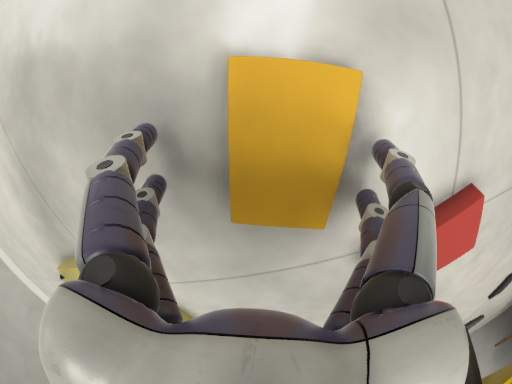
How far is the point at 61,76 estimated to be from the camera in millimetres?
177

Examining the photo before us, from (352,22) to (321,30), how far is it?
0.035 m

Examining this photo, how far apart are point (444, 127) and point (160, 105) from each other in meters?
0.355

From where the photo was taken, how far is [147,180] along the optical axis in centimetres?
20.3

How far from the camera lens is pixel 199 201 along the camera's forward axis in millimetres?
284

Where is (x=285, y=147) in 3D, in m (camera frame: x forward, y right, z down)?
(0.199, 0.028, -0.043)

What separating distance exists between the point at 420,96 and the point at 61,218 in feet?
2.323

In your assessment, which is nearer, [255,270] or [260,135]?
[260,135]

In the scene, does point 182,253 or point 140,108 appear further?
point 182,253

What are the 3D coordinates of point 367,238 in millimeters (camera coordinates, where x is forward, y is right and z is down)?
(154, 91, 38)

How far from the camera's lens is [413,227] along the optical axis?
7.0 centimetres

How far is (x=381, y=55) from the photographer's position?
158 millimetres

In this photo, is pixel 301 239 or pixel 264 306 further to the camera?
pixel 264 306

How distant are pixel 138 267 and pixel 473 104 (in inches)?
14.87

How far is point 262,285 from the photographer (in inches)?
15.68

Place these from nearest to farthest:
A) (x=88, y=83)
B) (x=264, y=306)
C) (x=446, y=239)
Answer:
(x=88, y=83)
(x=446, y=239)
(x=264, y=306)

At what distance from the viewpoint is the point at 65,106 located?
0.205m

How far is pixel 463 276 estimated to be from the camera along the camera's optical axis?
395 mm

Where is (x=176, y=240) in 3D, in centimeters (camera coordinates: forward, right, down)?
(33.8, -13.6, 8.3)

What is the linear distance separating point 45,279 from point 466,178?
1867 mm

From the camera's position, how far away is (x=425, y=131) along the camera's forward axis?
19.6 centimetres

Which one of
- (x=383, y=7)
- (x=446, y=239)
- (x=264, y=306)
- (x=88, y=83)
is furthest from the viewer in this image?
(x=264, y=306)

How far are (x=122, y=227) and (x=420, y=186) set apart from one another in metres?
0.153
